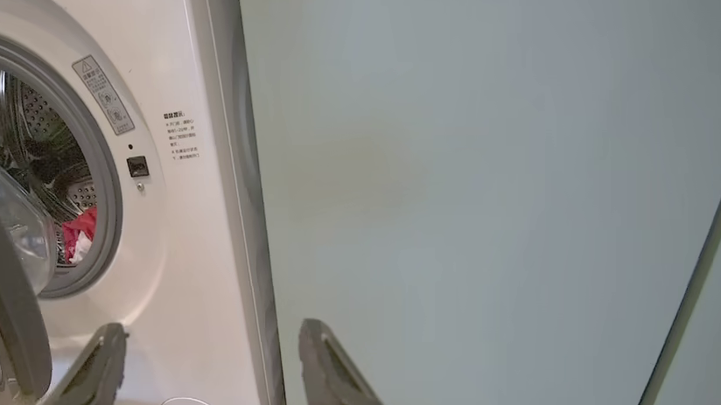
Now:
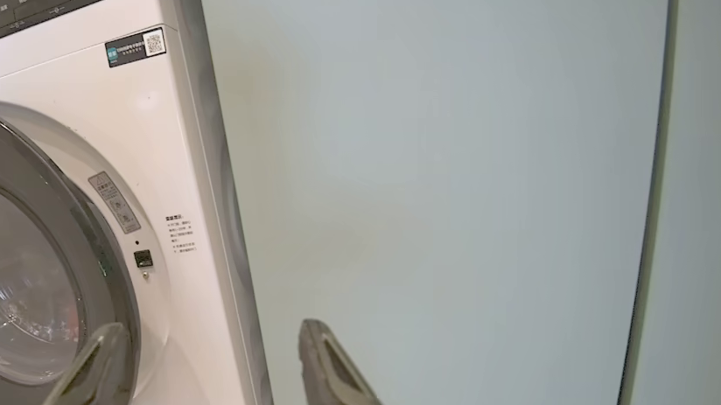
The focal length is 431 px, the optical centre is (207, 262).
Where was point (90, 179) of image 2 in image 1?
[74, 65]
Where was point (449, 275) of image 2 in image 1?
[496, 197]
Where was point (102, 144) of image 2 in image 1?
[88, 19]
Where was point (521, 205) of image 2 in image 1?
[597, 113]
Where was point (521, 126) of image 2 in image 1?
[613, 10]
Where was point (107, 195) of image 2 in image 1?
[94, 86]
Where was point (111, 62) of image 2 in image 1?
out of view
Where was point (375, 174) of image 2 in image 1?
[424, 66]
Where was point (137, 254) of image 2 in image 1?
[131, 162]
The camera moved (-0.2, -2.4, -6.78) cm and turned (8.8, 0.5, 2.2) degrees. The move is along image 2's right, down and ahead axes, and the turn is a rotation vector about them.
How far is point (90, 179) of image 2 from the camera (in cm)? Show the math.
In image 1: (74, 65)
Lens distortion: small
With the camera's turn undone = (74, 65) rotated by (-8.8, -0.5, -2.2) degrees = (71, 145)
Parallax in y = 145 - 179 = -34 px
Pixels from centre = 145 - 262 = -117 px
Depth = (focal length × move down - pixels from centre × move ahead) / parallax = (431 × (-2.4) - (-117) × (-6.78)) / (-34) = (-1034.4 - 793.26) / (-34) = -1827.66 / (-34) = 53.8 cm
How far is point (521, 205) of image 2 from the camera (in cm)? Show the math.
In image 1: (597, 113)
Lens distortion: too large to triangulate
Depth by eye ≈ 44.0 cm
